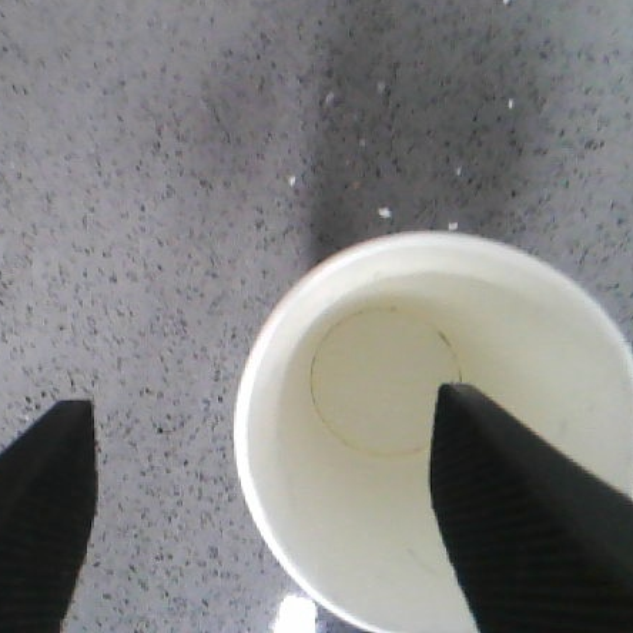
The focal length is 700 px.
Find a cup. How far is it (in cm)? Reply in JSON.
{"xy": [364, 458], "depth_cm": 26.7}
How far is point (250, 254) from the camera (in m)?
0.293
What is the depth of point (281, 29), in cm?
30.1
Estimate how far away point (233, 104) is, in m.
0.300
